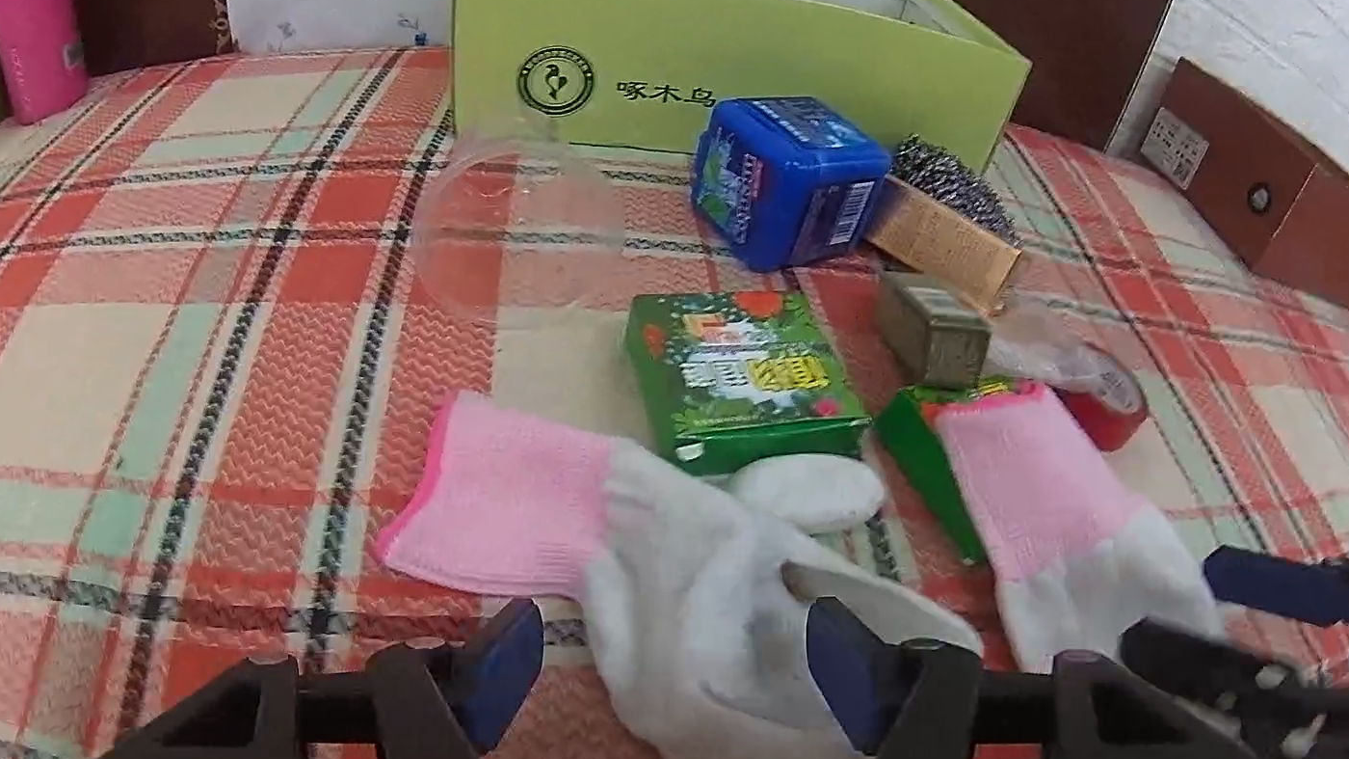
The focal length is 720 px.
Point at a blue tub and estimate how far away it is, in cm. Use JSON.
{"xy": [781, 180], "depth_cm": 24.9}
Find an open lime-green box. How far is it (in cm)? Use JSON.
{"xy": [734, 37], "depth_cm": 28.3}
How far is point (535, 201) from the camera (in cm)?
28.6
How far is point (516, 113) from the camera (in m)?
0.302
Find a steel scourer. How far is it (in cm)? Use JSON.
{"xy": [951, 180], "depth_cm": 30.2}
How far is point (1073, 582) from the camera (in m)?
0.185
